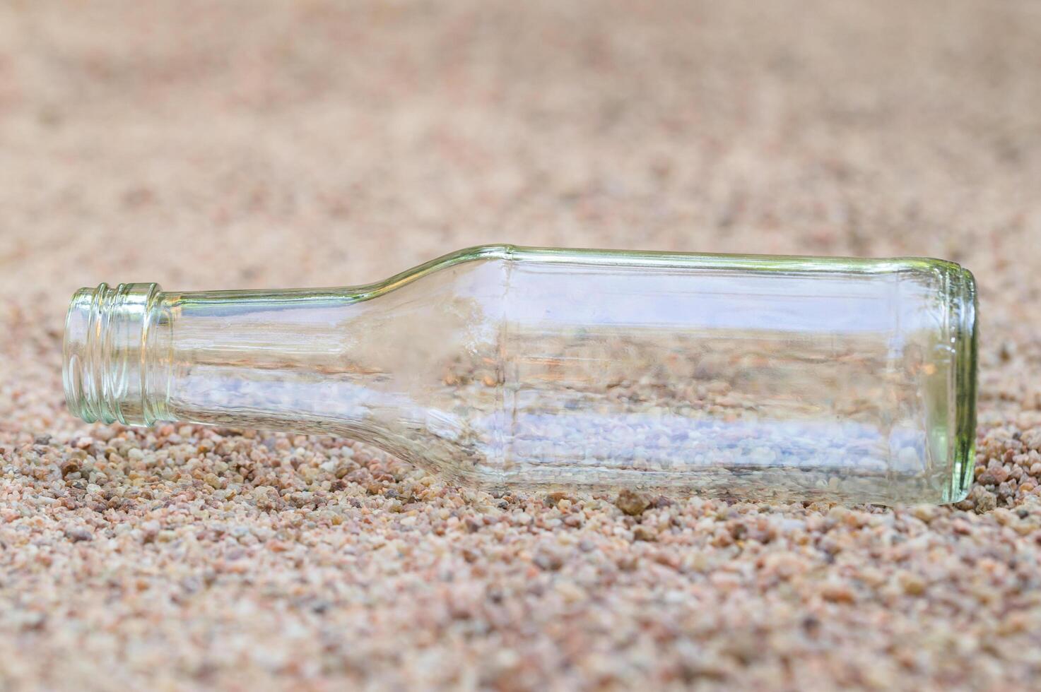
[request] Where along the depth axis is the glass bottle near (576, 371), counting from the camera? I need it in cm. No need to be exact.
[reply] It's roughly 33 centimetres from the lens.
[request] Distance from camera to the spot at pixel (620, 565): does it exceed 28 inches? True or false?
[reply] False.
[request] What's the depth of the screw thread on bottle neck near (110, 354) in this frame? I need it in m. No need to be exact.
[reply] Estimated at 0.33 metres.
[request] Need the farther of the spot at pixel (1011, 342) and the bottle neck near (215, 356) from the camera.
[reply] The spot at pixel (1011, 342) is further.
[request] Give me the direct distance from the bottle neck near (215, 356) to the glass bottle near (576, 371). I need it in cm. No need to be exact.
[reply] Straight line: 7 centimetres.
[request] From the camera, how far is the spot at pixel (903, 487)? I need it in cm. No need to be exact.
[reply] The camera is 32 centimetres from the spot at pixel (903, 487).
